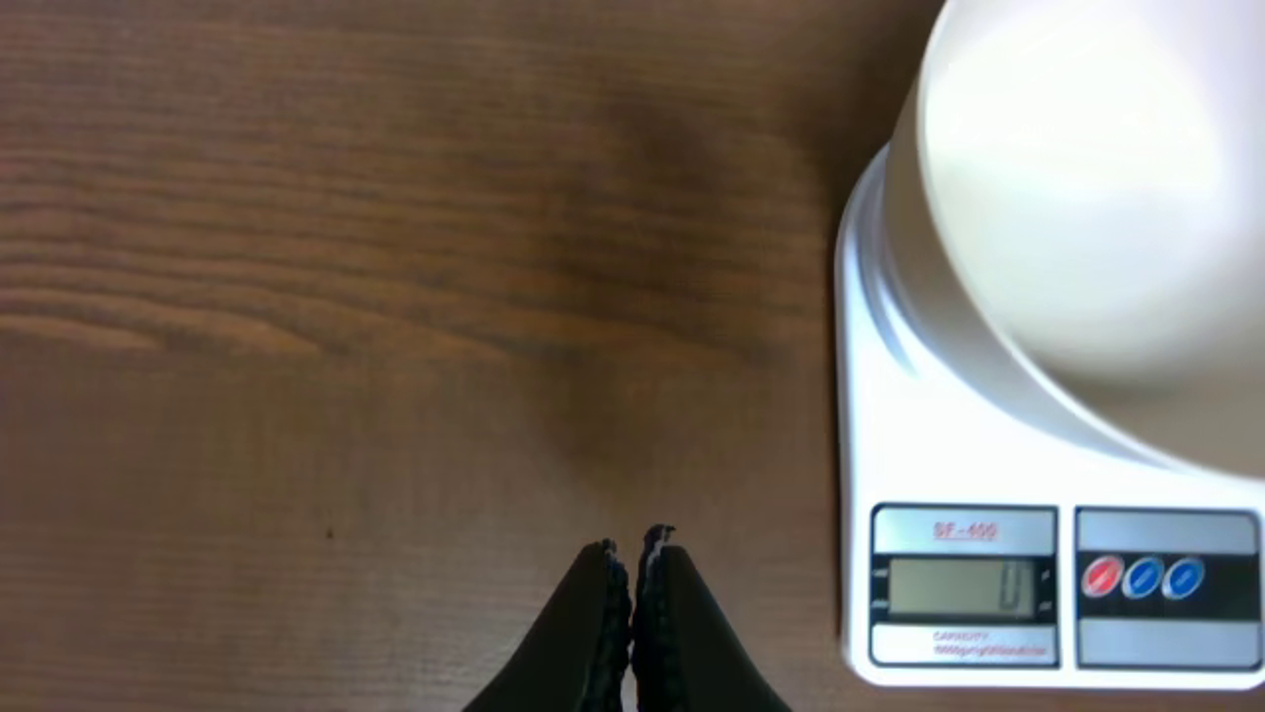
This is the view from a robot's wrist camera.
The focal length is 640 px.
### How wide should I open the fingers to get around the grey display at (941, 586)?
roughly 1.9 cm

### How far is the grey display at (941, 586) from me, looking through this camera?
roughly 22.0 cm

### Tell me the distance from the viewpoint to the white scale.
roughly 22.2 cm

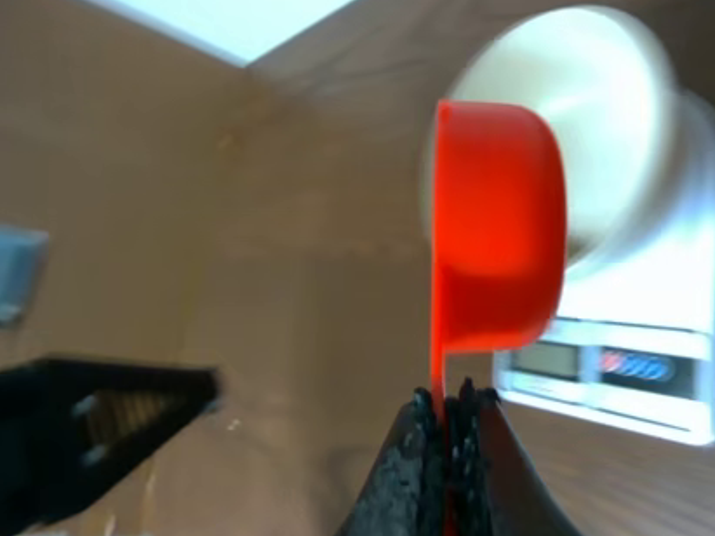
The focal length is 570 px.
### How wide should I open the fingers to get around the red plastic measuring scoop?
roughly 2.3 cm

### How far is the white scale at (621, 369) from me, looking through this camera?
roughly 34.1 cm

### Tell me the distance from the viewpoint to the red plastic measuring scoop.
roughly 9.3 cm

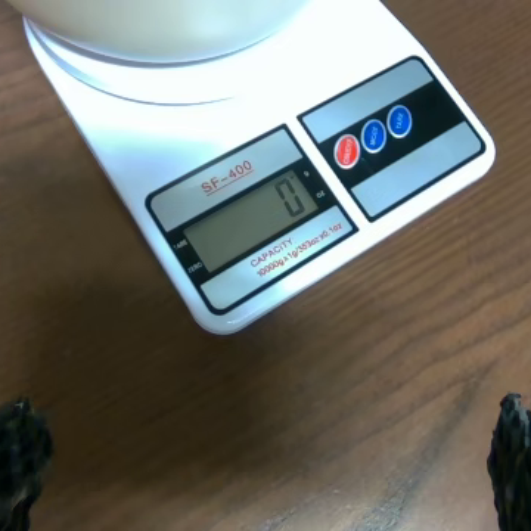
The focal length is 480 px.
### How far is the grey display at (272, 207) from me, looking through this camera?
roughly 19.2 cm

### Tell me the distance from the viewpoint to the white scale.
roughly 19.5 cm

